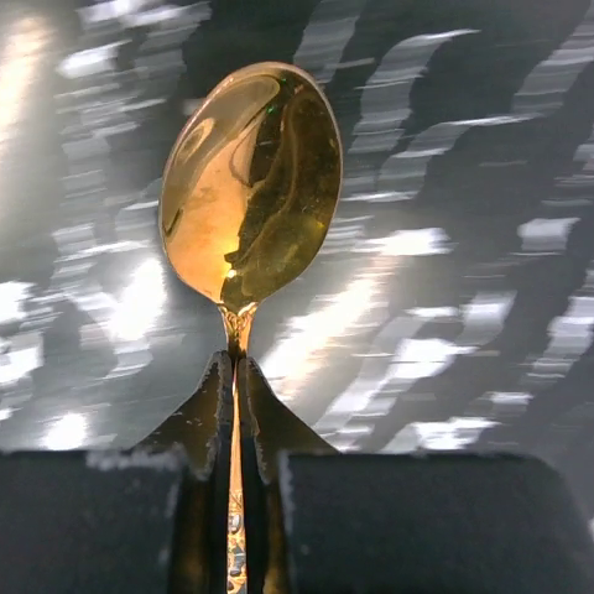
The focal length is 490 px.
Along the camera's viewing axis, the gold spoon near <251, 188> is 11.4 centimetres out.
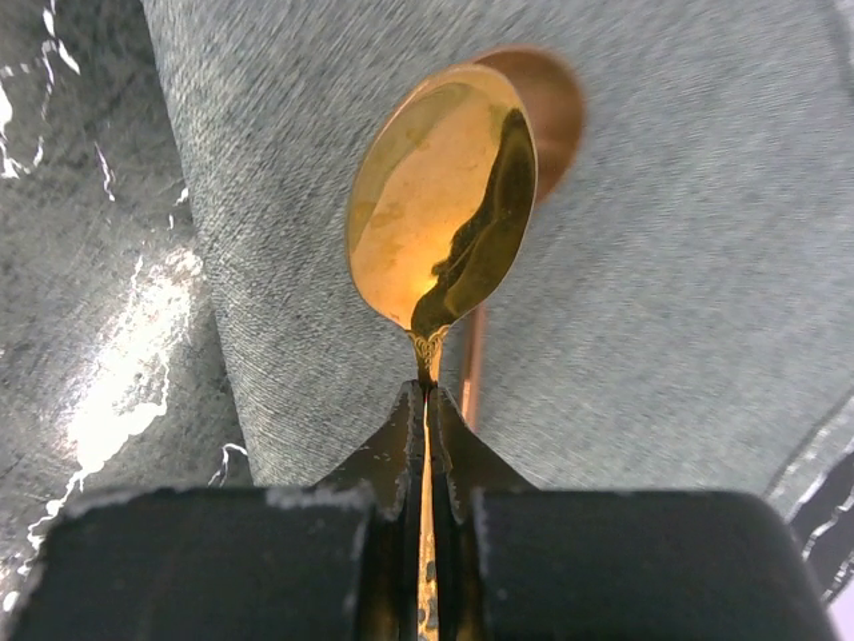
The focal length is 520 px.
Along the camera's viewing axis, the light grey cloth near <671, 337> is 19.6 centimetres out.
